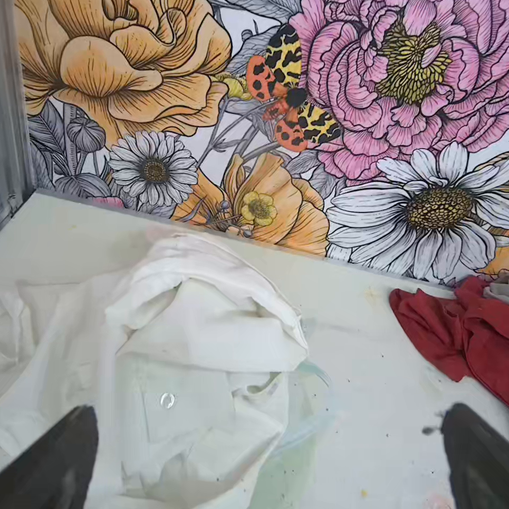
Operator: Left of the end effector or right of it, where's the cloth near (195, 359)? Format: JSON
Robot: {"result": "left"}
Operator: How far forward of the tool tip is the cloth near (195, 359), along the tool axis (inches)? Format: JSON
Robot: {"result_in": 5.7}
